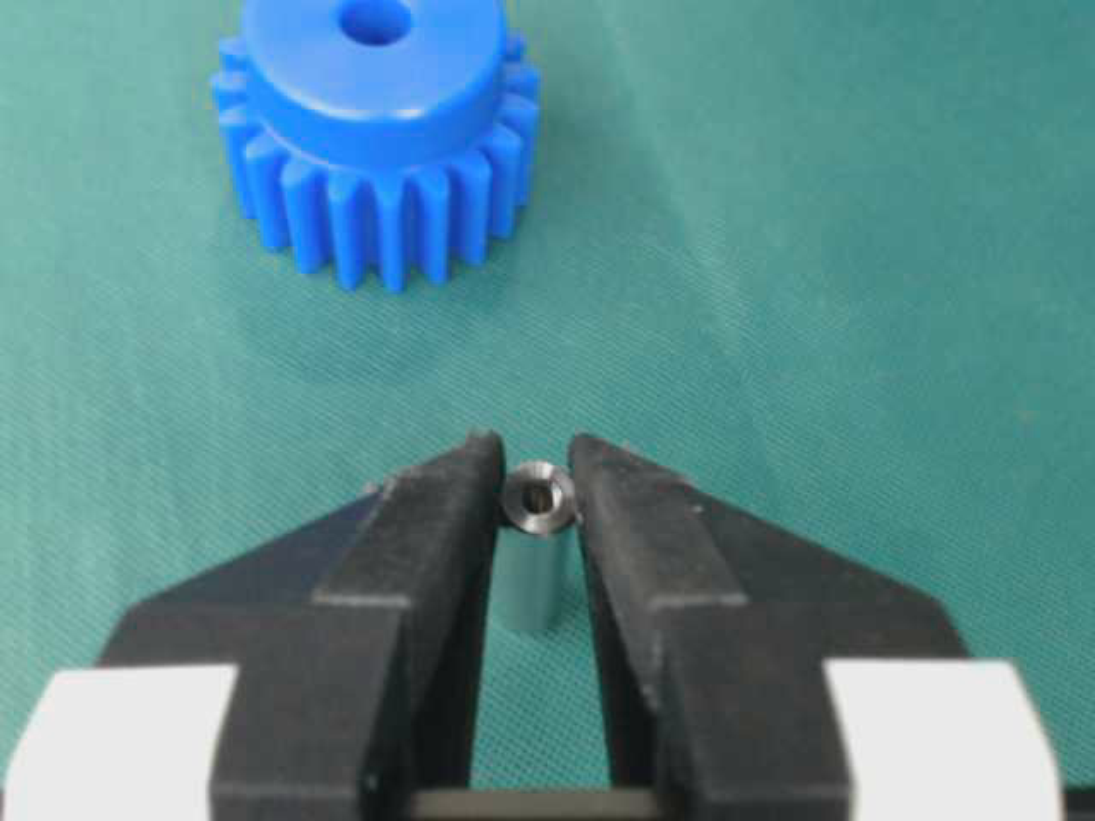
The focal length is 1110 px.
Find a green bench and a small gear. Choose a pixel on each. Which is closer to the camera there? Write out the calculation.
Green bench: at (822, 240), depth ≈ 24.6 cm
Small gear: at (373, 129), depth ≈ 19.8 cm
Compare the depths: 19.8 < 24.6
Closer: small gear
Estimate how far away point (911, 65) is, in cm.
27.4
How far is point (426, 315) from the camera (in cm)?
22.9
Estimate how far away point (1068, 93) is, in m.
0.275
